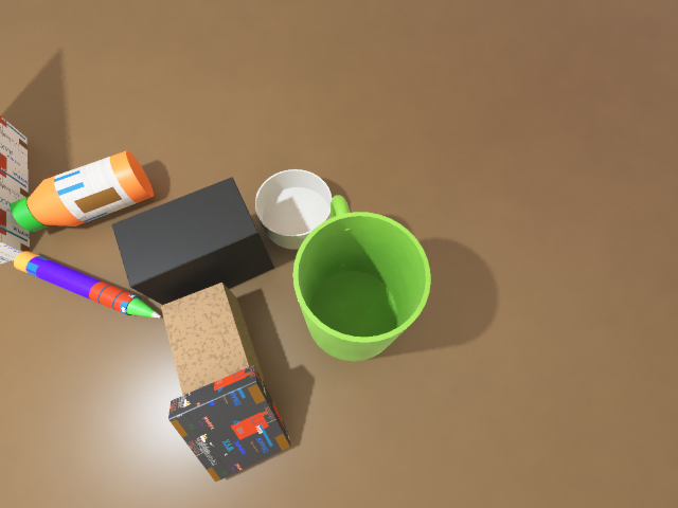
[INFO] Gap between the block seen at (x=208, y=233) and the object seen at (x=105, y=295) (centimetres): 1.1cm
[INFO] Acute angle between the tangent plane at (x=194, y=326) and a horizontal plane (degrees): 0 deg
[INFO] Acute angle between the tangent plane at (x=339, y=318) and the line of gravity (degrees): 90 deg
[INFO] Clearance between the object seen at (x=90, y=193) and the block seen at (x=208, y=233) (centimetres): 6.1cm
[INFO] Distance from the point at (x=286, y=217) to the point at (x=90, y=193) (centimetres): 17.4cm
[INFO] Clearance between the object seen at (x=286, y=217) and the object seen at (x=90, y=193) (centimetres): 10.6cm
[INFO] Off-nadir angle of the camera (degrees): 22 deg
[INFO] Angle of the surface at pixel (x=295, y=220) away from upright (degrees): 90 deg
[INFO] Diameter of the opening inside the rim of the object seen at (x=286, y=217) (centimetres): 6.8cm
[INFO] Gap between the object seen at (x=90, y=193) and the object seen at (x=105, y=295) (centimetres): 1.8cm
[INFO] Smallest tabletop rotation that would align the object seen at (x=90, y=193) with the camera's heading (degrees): 62 deg
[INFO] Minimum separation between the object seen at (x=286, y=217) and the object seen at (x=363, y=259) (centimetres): 1.1cm
